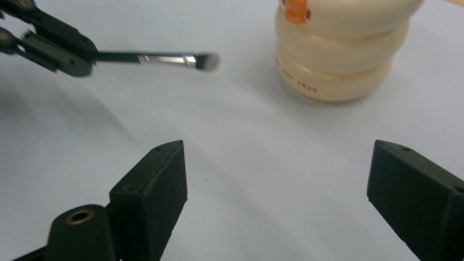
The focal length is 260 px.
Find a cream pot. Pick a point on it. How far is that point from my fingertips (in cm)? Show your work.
Where the fingertips would meet: pixel (273, 160), depth ≈ 11.2 cm
Cream pot: pixel (342, 51), depth ≈ 18.3 cm
Forward = object depth − fingertip depth = 18.3 − 11.2 = 7.1 cm
Right of the fingertips ≈ 5.4 cm
Down from the fingertips ≈ -7.2 cm
Straight-line distance = √(forward² + right² + down²) = √(7.1² + 5.4² + (-7.2)²) = 11.5 cm
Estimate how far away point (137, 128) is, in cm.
23.5
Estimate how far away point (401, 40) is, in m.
0.191
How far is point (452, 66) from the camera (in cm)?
24.6
